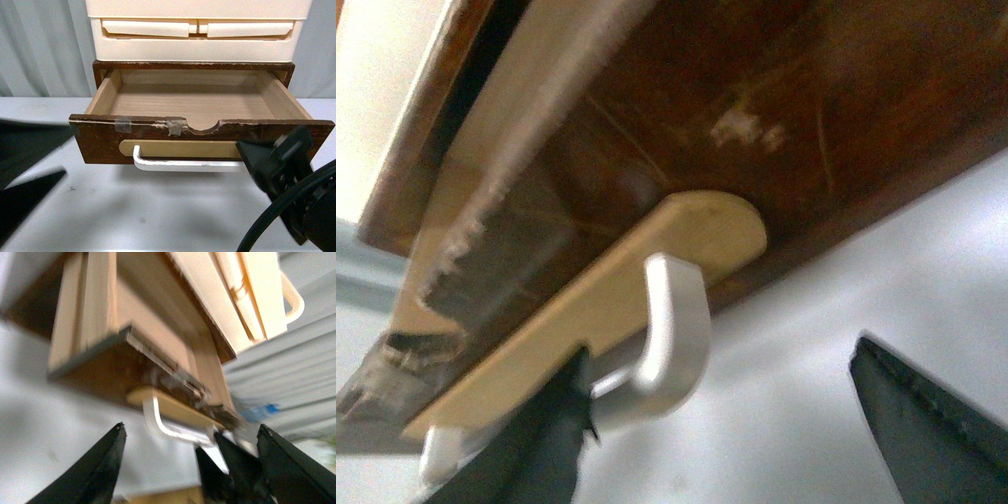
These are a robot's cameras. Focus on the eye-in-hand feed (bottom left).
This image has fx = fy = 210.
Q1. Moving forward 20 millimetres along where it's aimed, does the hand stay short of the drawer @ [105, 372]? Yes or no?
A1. yes

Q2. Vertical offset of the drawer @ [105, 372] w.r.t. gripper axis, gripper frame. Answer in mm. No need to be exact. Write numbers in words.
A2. six millimetres up

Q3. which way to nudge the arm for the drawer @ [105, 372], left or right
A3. left

